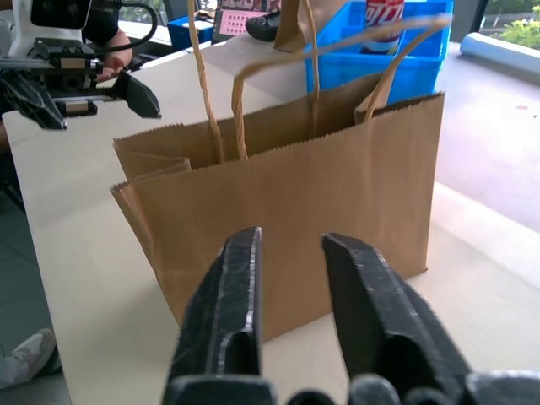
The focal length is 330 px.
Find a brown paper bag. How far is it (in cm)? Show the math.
Pixel: (353, 175)
Endpoints: (145, 253), (440, 122)
Size in pixels = sqrt((440 - 145)^2 + (253 - 122)^2) = 323 px
Actual size: about 20.5 cm
Distance from the camera = focal length * actual size / size in pixels = 330 * 20.5 / 323 = 20.9 cm
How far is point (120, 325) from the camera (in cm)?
28.0
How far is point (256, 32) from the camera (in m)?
0.80
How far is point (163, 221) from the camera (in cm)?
18.3
